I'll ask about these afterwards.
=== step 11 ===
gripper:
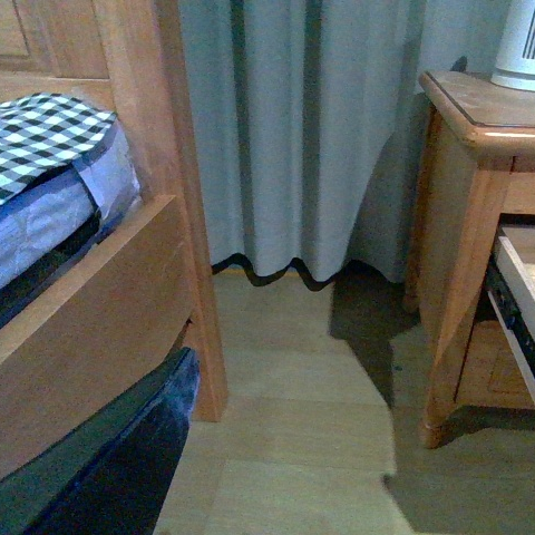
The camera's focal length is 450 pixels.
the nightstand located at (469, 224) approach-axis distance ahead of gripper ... 0.358 meters
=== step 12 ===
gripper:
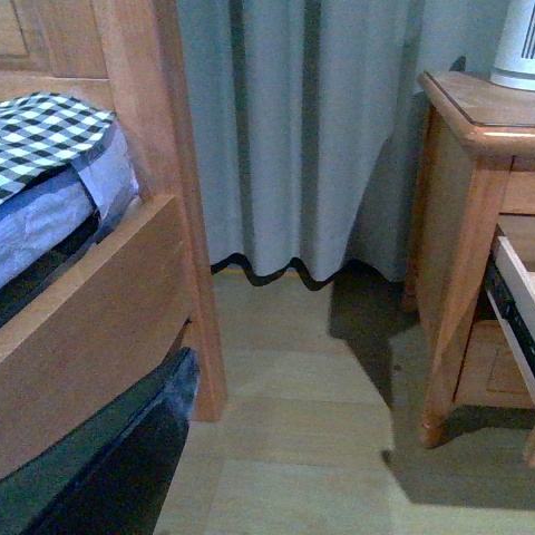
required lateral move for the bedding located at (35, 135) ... Left
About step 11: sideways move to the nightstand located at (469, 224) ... Right 0.136 meters
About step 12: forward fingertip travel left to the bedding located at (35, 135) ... 0.297 meters
